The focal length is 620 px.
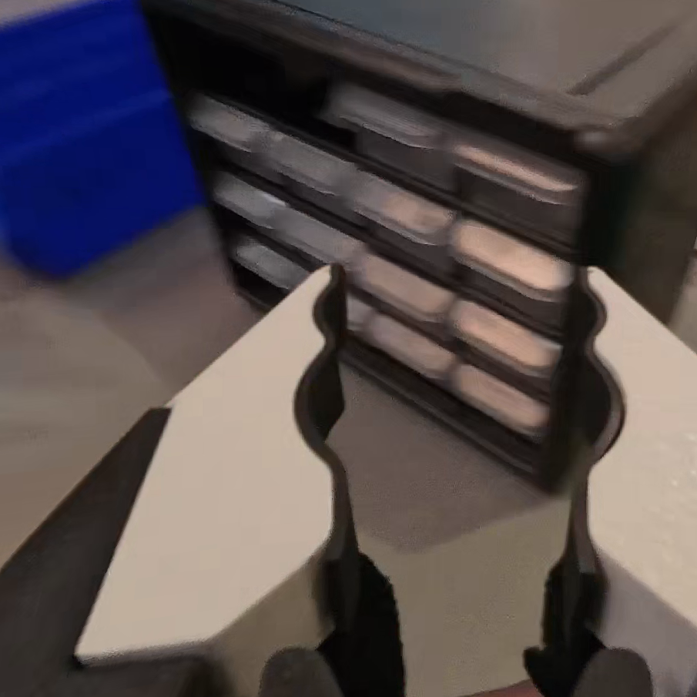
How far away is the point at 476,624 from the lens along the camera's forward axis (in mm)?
291

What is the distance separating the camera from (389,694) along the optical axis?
0.911ft

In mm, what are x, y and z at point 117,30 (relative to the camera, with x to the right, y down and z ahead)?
(-209, -304, 642)

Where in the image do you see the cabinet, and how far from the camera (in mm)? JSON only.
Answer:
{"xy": [448, 92], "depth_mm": 212}

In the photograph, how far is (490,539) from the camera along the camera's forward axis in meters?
0.318

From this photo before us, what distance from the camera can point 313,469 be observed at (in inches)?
3.31

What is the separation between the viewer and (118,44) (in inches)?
25.54

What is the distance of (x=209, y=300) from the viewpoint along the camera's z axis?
1.556 feet

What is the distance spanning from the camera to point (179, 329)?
45.7 cm

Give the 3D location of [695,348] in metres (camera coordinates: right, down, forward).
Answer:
(0.239, 0.001, 0.385)

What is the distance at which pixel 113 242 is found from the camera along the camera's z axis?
1.702 ft
